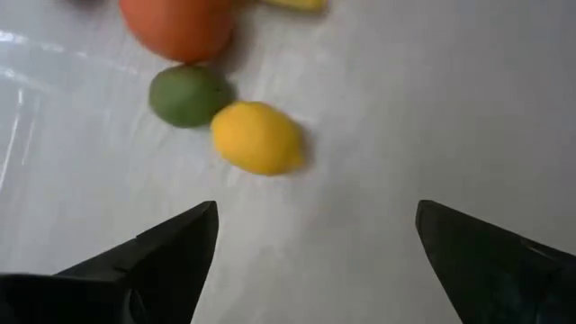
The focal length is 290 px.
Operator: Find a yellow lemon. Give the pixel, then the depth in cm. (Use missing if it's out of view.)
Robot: x=258, y=136, 18.5 cm
